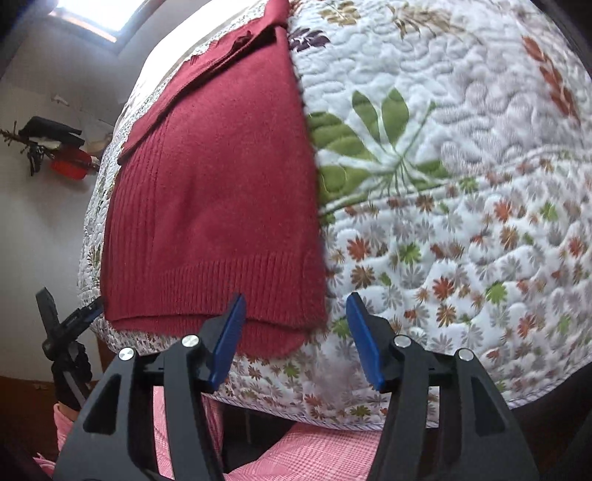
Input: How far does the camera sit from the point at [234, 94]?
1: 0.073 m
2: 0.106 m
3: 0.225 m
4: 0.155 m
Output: 3
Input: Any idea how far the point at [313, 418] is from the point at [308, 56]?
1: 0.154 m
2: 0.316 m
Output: 2
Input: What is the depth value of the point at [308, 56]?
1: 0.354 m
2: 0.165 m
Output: 2
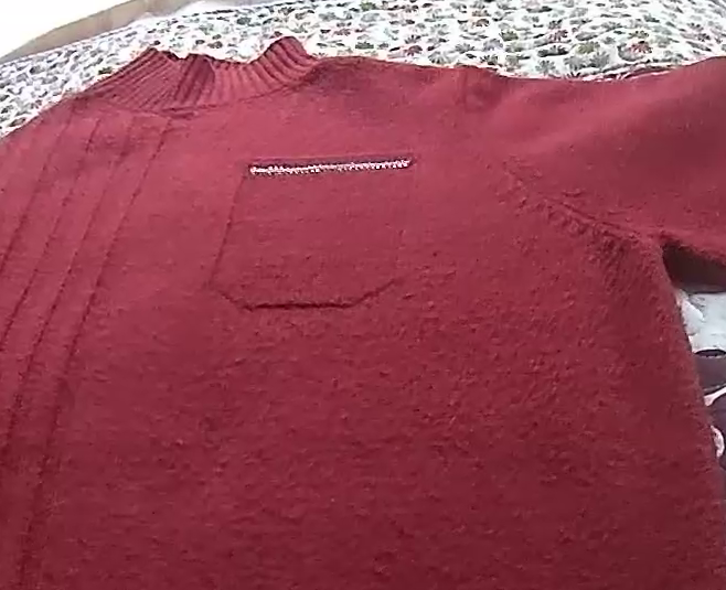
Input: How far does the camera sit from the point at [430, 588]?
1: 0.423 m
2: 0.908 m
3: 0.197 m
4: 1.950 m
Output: 3
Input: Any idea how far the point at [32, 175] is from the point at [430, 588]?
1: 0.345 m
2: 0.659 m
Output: 1
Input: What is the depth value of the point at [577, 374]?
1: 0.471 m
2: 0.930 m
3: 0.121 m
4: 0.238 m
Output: 4
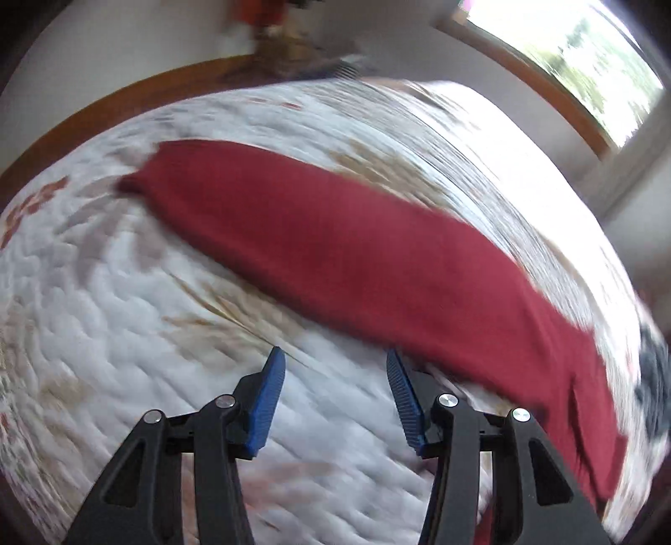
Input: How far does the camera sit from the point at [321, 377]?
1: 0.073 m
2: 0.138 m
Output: 2
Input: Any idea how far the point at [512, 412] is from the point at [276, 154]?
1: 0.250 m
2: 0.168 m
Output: 1
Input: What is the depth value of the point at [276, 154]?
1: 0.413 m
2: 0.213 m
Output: 2
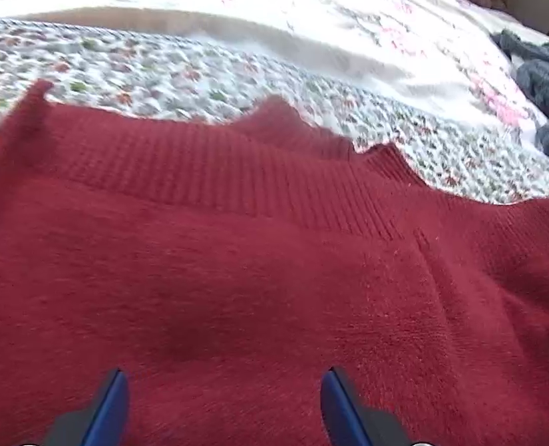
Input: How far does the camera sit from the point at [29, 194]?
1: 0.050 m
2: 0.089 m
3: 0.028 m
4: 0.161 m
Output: 4
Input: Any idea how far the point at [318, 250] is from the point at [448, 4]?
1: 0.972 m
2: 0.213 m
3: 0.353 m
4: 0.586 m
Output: 1
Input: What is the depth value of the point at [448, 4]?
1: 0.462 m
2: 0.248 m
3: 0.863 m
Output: 3
